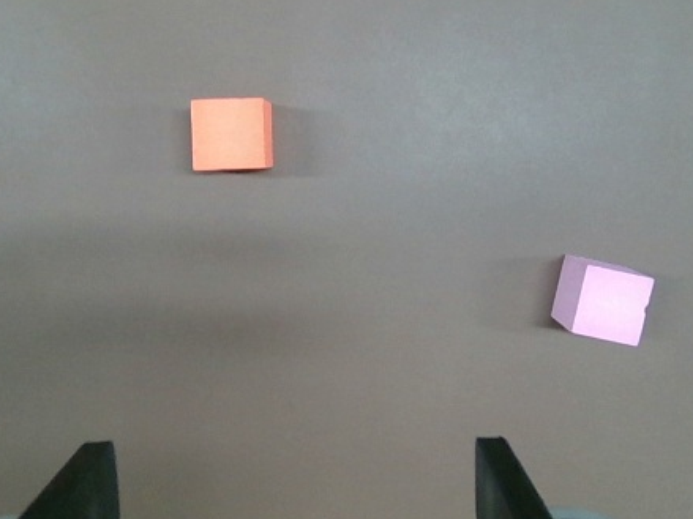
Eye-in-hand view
Estimate how far from the lens point [605, 314] is. Reply in plain English. -> 53.0 centimeters.
What's the depth of point [365, 406] in this frame? Reply in plain English. -> It's roughly 60.8 centimeters from the lens.
For this image, determine the depth of point [314, 428]. Reply in plain English. -> It's 61.2 centimeters away.
How far back from the lens is point [318, 513]? Reply in plain English. -> Point [318, 513] sits about 62.6 centimeters away.
Measure how far point [365, 406] and point [92, 85] are from each other. Reply in plain English. -> ~40.3 centimeters
Find the distance between point [671, 338] and the camera. Reply in plain English. -> Depth: 59.3 centimeters.
